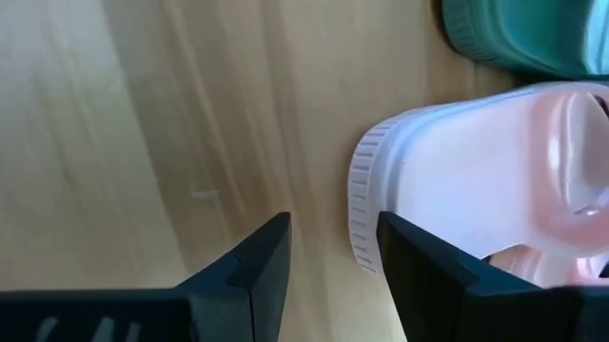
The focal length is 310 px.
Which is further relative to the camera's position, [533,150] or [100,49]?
[533,150]

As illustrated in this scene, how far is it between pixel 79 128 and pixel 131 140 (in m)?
0.01

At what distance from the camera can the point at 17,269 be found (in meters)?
0.08

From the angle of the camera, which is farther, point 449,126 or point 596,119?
point 596,119

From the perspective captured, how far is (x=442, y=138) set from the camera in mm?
122

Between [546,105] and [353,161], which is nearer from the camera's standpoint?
[353,161]

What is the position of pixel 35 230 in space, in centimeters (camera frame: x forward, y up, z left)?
(7.7, -1.5, 6.9)

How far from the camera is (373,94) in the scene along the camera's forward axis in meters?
0.13

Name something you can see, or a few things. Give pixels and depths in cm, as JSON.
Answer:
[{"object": "pink slide", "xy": [476, 180], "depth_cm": 13.7}]

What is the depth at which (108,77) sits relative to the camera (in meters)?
0.08

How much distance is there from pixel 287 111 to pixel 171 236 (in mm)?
57

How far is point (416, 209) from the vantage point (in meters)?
0.12

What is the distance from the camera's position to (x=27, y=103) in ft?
0.24

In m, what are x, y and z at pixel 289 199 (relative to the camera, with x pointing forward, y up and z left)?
(0.118, -0.011, 0.008)

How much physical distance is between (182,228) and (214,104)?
41 millimetres

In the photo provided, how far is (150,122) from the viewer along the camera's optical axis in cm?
8.8

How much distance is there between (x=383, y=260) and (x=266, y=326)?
4.5cm

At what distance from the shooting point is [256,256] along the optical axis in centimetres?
7.0
